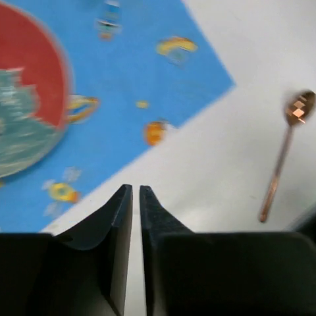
camera range to the copper spoon located at (281, 159) (cm): 40
camera range to pixel (2, 14) (cm): 30
camera range to pixel (198, 195) (cm): 37
camera range to pixel (208, 52) (cm): 38
camera range to pixel (26, 195) (cm): 31
camera range to pixel (122, 71) (cm): 35
depth at pixel (161, 134) (cm): 36
